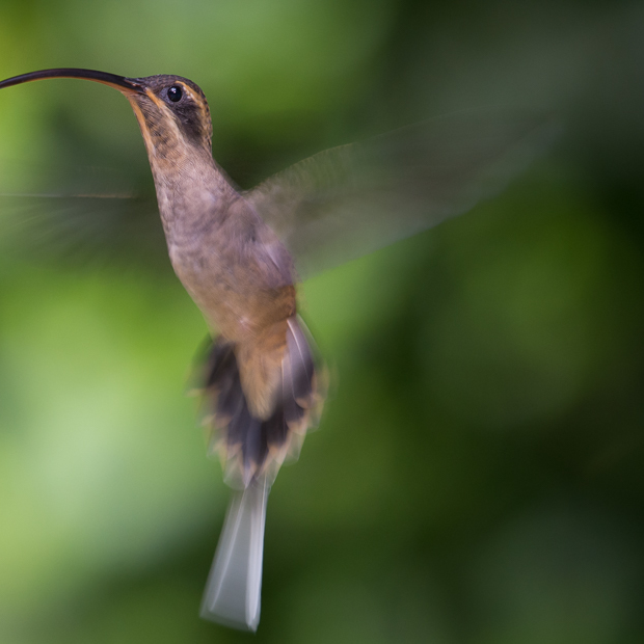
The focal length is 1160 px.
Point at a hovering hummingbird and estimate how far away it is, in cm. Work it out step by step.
Pixel: (272, 260)
Edge pixels: (202, 613), (322, 152)
Size in the image = sqrt((322 - 202)^2 + (613 - 152)^2) = 476 px
Real size ≈ 10.8 cm
Distance = focal length * real size / size in the image = 1160 * 10.8 / 476 = 26.3 cm
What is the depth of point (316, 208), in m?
0.27
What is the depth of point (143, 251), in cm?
30.7
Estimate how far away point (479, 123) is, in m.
0.23
